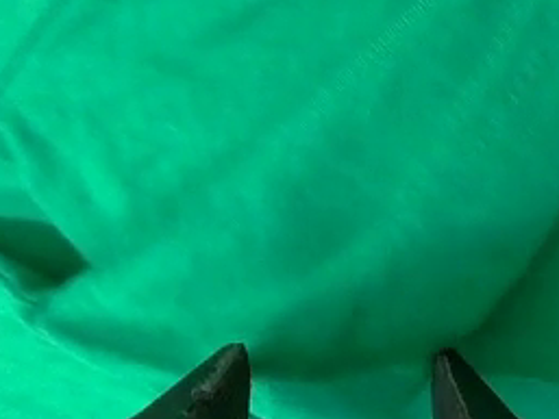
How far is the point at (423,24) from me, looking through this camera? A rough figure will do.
Approximately 135mm.
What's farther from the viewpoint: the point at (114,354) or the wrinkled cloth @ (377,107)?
The point at (114,354).
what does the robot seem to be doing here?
probably handling or folding a cloth
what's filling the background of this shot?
a wrinkled piece of fabric fills nearly the whole view.
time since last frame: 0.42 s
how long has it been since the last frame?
0.42 s
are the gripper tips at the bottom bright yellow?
no, they're dark, almost black
